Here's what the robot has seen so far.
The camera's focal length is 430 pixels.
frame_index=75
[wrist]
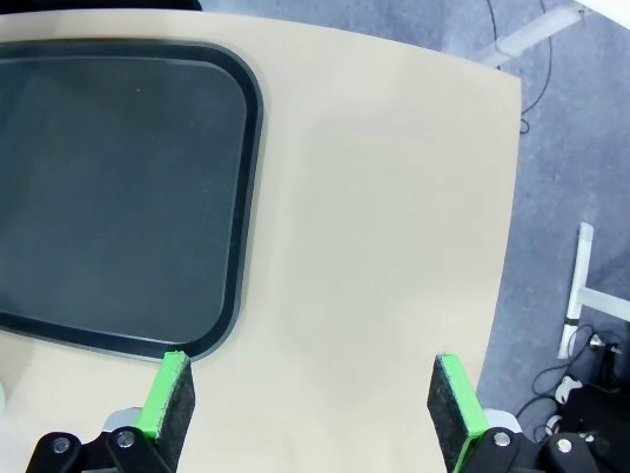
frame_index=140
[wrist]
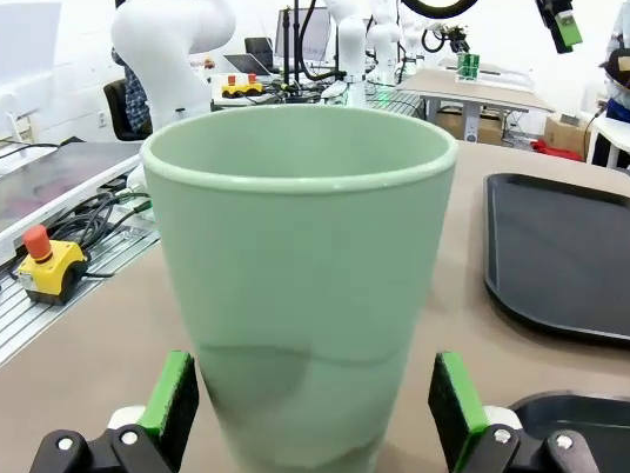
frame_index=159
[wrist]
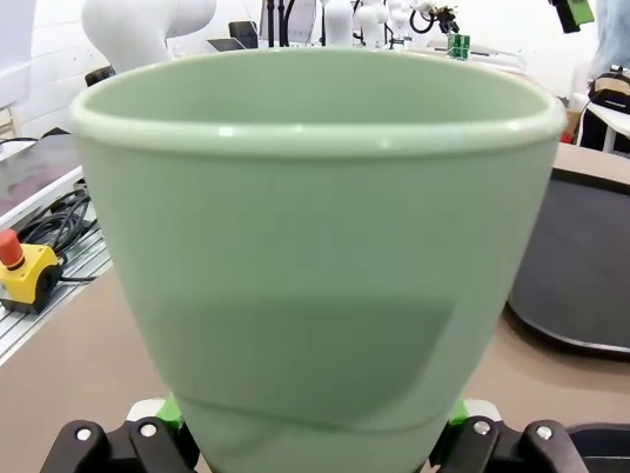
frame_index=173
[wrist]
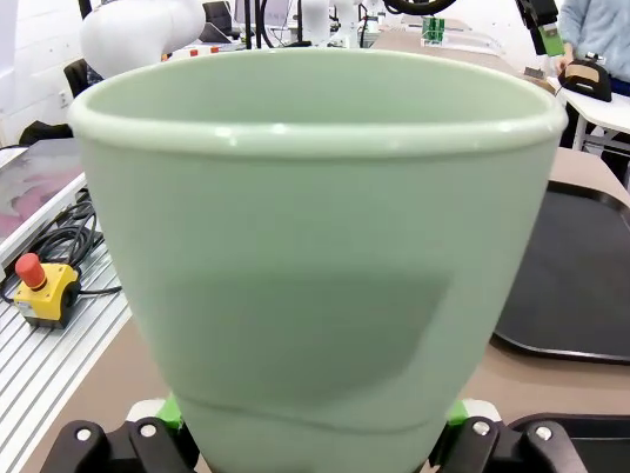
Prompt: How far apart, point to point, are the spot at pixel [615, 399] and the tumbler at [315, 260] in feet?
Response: ~1.1 feet

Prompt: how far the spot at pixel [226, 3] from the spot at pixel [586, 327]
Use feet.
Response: ~12.9 feet

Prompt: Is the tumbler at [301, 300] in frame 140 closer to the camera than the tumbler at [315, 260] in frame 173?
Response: no

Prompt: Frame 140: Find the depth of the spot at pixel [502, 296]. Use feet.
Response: ~1.0 feet

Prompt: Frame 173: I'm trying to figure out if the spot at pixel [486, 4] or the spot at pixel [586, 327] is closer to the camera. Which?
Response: the spot at pixel [586, 327]

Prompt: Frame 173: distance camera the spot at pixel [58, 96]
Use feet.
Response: ~8.3 feet

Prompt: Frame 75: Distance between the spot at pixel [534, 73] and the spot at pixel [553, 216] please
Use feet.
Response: ~1.6 feet

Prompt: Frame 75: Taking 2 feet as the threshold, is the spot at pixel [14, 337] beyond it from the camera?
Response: no

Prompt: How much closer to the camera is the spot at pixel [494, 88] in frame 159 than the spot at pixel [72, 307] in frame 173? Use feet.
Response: 1.5 feet

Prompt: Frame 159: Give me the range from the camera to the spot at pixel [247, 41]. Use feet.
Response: ~11.4 feet

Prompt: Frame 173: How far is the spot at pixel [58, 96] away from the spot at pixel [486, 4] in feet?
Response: ~13.4 feet

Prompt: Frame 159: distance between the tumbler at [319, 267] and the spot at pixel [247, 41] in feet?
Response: ~12.7 feet

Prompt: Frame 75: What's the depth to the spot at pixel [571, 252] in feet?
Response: ~4.4 feet

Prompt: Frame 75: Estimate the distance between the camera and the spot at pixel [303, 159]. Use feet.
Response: ~1.1 feet

